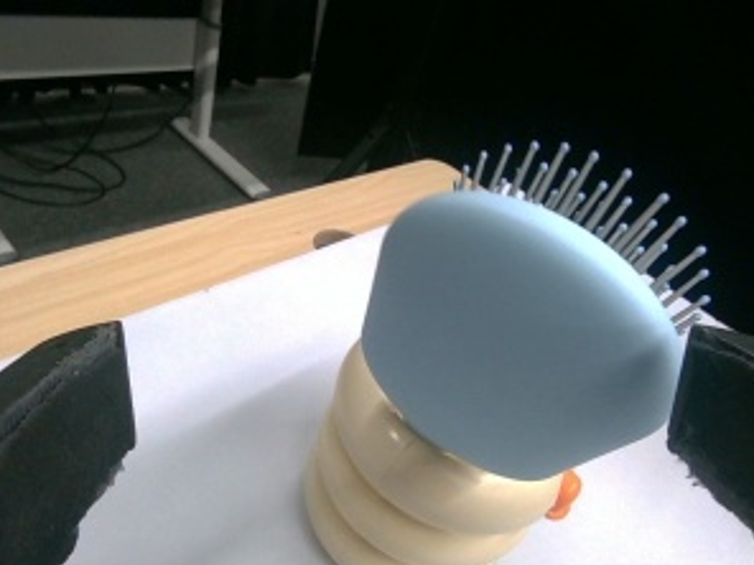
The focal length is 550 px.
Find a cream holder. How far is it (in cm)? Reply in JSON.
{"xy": [421, 517], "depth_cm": 20.7}
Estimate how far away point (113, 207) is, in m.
1.48
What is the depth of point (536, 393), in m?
0.14
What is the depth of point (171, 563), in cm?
23.9
